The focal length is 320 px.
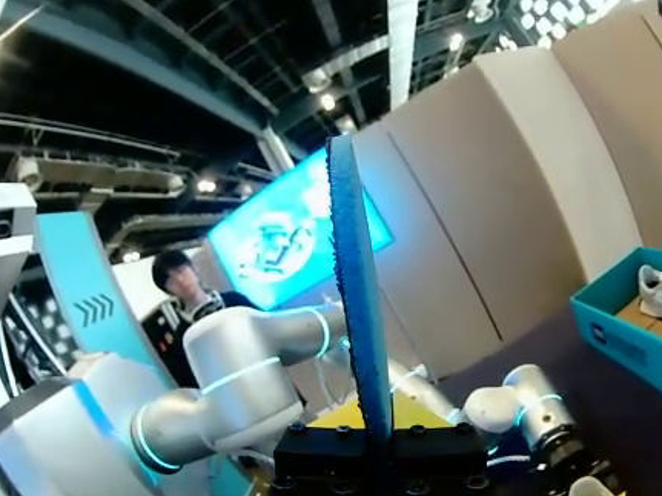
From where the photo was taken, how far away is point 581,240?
1.438m

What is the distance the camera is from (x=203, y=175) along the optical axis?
5.953m

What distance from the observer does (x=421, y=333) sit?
2107 mm

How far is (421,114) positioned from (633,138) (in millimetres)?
1441

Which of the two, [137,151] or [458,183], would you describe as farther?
[137,151]

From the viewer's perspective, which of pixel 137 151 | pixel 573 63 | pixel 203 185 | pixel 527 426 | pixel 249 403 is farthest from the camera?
pixel 203 185

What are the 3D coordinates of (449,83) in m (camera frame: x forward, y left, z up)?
(1.605, -0.638, 0.966)

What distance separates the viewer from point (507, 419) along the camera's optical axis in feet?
1.437

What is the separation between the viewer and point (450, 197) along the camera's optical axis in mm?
1837

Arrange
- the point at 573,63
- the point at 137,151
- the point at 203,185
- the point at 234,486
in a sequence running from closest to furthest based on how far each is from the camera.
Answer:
1. the point at 573,63
2. the point at 234,486
3. the point at 137,151
4. the point at 203,185

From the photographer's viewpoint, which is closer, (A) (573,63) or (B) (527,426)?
(B) (527,426)

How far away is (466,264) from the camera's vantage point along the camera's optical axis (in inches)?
75.50

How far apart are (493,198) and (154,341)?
2.923 metres

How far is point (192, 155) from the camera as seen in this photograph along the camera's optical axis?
19.008ft

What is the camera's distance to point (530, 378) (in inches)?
19.53

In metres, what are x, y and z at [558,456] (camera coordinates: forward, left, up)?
(0.310, -0.321, -0.304)

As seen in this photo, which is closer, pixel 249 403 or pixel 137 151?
pixel 249 403

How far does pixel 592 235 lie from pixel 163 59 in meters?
5.304

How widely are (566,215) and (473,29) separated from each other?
530.6 centimetres

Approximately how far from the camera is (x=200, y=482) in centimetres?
45.7

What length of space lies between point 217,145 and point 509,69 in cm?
552.1

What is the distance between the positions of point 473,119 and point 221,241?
5.571 ft

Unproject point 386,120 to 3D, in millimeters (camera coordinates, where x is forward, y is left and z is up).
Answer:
(1902, -323, 806)
